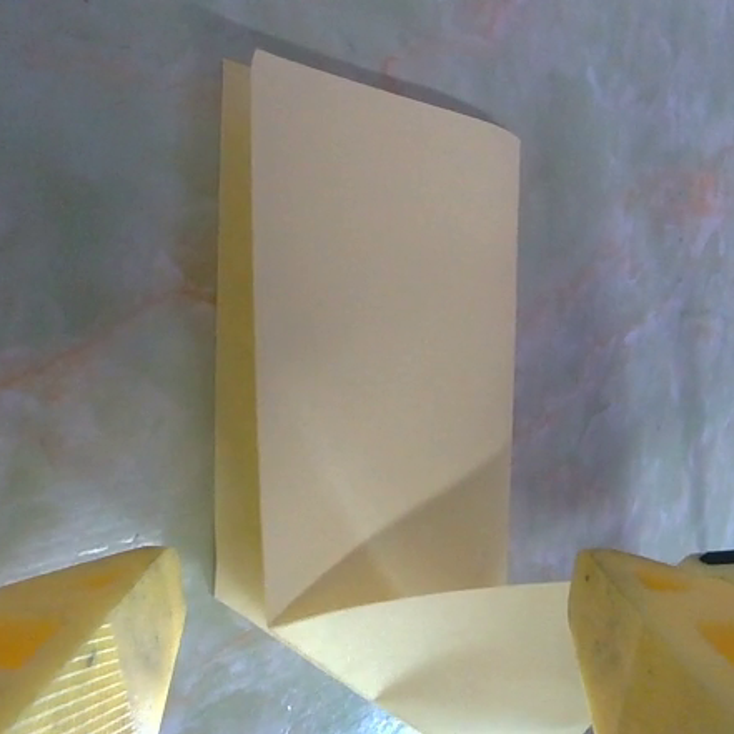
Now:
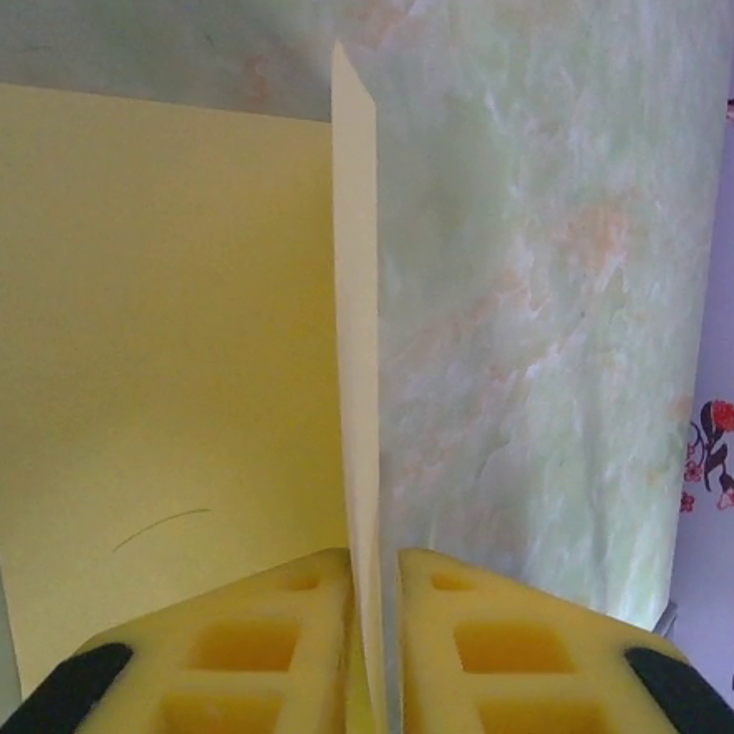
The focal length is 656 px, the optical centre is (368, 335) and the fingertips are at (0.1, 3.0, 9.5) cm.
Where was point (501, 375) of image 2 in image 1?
[602, 342]
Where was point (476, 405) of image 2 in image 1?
[579, 371]
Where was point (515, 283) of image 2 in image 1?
[614, 252]
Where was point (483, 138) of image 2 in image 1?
[585, 113]
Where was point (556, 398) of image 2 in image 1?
[654, 363]
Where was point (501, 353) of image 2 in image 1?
[602, 321]
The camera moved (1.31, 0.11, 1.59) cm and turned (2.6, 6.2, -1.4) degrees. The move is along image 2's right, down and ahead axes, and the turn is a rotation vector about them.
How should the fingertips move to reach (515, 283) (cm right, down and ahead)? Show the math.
In image 1: (614, 252)
Lens distortion: small, but the parallax is too slight for a reliable depth
Depth by eye: about 24.7 cm
Right of the camera = (x - centre x) * depth / focal length = (515 - 368) * 24.7 / 656 = 5.5 cm
Down from the camera = (y - centre y) * depth / focal length = (283 - 335) * 24.7 / 656 = -2.0 cm
From the fingertips = (right, down, depth) - fingertips = (5.5, -2.0, 24.7) - (0.1, 3.0, 9.5) = (5.4, -5.0, 15.2) cm
Would closing now pinch that exact spot? no
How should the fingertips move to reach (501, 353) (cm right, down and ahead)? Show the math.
In image 1: (602, 321)
Lens distortion: small
Corrected for the turn = (602, 321) rotated by (-2.6, -6.2, 1.4) degrees = (525, 355)
Disparity in x = 525 - 501 = 24 px
Pixels from centre = 525 - 368 = 157 px
Depth = (focal length * move right - pixels from centre * move ahead) / disparity = (656 * 1.31 - 157 * 1.59) / 24 = (859.36 - 249.63) / 24 = 609.73 / 24 = 25.4 cm
Right of the camera = (x - centre x) * depth / focal length = (501 - 368) * 25.4 / 656 = 5.1 cm
Down from the camera = (y - centre y) * depth / focal length = (353 - 335) * 25.4 / 656 = 0.7 cm
From the fingertips = (right, down, depth) - fingertips = (5.1, 0.7, 25.4) - (0.1, 3.0, 9.5) = (5.0, -2.3, 15.9) cm
Would closing now pinch that exact spot? no
